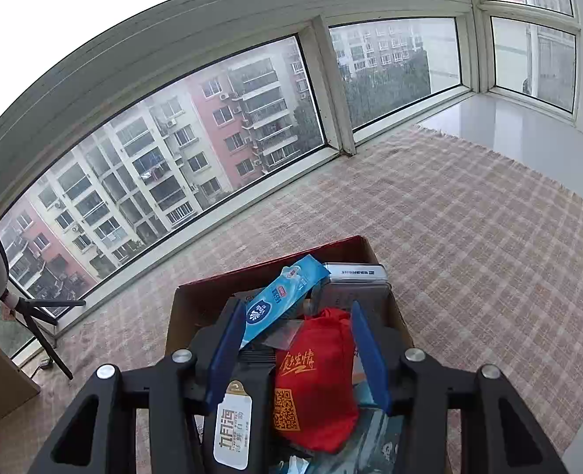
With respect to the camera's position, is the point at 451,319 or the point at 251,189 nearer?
the point at 451,319

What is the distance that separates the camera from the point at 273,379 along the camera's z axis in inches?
7.63

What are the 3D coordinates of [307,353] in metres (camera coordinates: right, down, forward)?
(0.012, 0.085, 0.183)

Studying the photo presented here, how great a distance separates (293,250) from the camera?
0.45 meters

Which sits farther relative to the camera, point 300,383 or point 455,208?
point 455,208

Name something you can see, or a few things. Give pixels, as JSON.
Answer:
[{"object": "bare white ledge", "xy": [560, 146]}]

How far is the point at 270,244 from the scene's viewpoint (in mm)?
477

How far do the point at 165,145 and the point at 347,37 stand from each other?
1.585 feet

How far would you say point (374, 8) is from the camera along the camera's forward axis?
17.00 inches

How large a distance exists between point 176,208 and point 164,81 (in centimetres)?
26.7

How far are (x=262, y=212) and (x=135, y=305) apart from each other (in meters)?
0.33

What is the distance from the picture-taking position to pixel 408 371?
0.228 feet

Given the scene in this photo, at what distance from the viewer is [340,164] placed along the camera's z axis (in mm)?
599

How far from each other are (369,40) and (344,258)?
0.59 metres

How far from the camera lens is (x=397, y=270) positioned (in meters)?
0.36

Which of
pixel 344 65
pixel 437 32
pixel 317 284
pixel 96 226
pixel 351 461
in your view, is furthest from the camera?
pixel 437 32

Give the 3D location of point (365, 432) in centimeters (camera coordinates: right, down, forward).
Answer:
(5.1, 13.7, 14.9)

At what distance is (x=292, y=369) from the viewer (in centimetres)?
18.4
